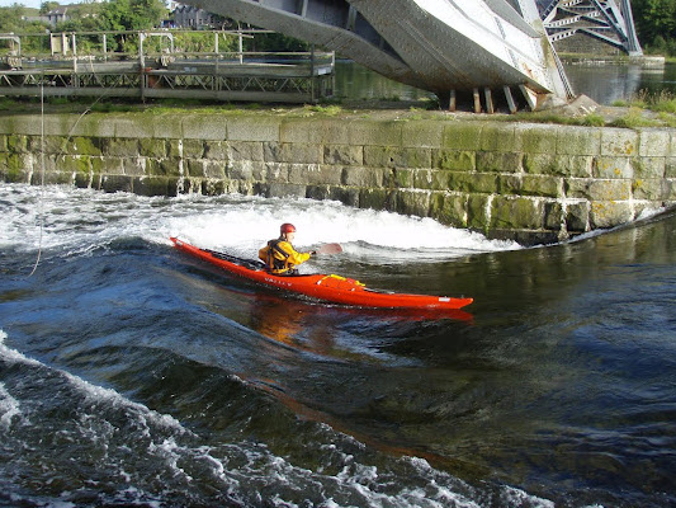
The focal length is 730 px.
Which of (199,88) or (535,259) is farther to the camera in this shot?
(199,88)

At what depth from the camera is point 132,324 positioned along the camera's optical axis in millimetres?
7609

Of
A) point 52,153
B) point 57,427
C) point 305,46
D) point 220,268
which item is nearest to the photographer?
point 57,427

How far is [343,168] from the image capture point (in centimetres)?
1230

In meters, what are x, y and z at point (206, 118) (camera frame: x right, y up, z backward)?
(-2.38, 2.44, -13.11)

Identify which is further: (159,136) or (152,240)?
(159,136)

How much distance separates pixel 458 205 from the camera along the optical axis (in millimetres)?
11475

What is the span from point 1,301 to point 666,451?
719cm

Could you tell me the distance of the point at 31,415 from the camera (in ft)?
18.7

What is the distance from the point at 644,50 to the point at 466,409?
70140 millimetres

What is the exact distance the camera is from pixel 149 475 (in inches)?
194

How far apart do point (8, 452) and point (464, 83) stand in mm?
10247

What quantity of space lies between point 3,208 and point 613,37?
67465 millimetres

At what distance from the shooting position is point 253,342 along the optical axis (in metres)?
7.32

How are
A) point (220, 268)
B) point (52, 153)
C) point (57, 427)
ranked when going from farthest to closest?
point (52, 153) > point (220, 268) > point (57, 427)

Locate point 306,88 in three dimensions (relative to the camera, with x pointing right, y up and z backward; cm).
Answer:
(-67, 349, -1532)

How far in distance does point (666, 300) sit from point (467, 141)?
431 centimetres

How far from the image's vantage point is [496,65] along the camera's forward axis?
40.2 feet

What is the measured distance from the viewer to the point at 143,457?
5.13 meters

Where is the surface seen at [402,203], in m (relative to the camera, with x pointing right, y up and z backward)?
(1.05, 0.82, -11.86)

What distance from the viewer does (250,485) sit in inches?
189

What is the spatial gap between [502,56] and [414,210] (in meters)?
3.04

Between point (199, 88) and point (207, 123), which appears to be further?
point (199, 88)
